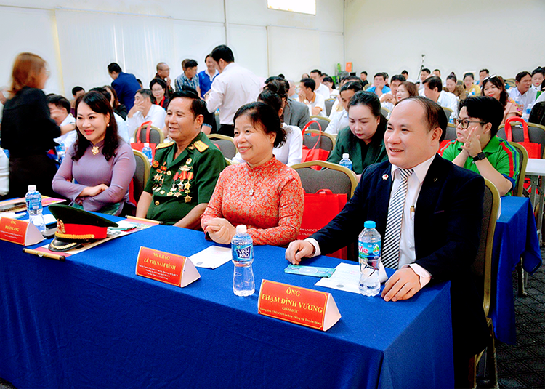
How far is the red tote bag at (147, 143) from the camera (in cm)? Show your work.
Endpoints: (150, 120), (150, 161)
Real size ≈ 37.8 cm
Size in pixels = 161 − 120 = 41 px
Focal length ≈ 420 px
Distance from the camera = focal length × real size / size in pixels = 420 × 37.8 / 41 = 387.2 cm
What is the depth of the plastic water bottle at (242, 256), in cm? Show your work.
Endpoints: (241, 224), (244, 296)
Real size ≈ 21.5 cm
Size in pixels = √((244 − 241)² + (296 − 224)²) = 72 px
Distance from the camera = focal length × real size / size in pixels = 420 × 21.5 / 72 = 125.4 cm
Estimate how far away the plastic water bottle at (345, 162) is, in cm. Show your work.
Endpoints: (347, 153), (347, 168)
Real size ≈ 9.5 cm
Size in pixels = 168 − 153 = 15 px
Distance from the camera = focal length × real size / size in pixels = 420 × 9.5 / 15 = 266.0 cm
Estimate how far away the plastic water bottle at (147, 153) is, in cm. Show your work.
Endpoints: (143, 143), (152, 160)
Real size ≈ 16.9 cm
Size in pixels = √((152 − 143)² + (160 − 143)²) = 19 px
Distance from the camera = focal length × real size / size in pixels = 420 × 16.9 / 19 = 373.6 cm
